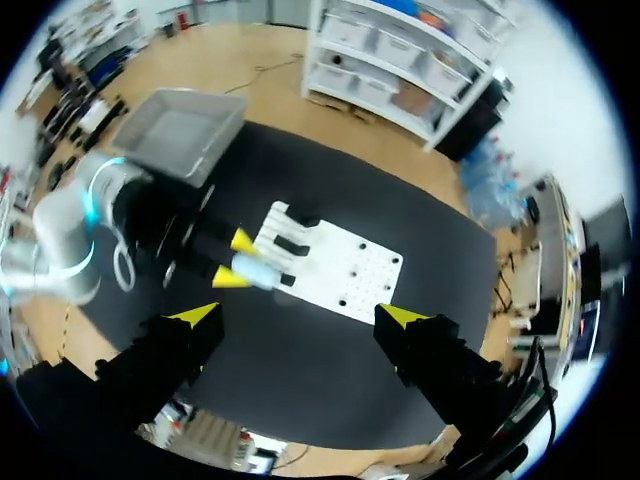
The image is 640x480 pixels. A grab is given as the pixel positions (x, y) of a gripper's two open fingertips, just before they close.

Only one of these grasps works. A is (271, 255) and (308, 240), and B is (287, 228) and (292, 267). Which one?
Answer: B

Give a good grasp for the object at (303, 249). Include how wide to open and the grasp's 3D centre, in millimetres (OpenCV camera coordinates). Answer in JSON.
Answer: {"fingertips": [[287, 258], [295, 237]], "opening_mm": 43, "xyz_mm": [-29, 28, 391]}

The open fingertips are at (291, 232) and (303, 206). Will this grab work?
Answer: Yes

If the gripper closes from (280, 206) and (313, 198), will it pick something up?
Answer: No

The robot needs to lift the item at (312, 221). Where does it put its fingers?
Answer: [[296, 230], [307, 209]]

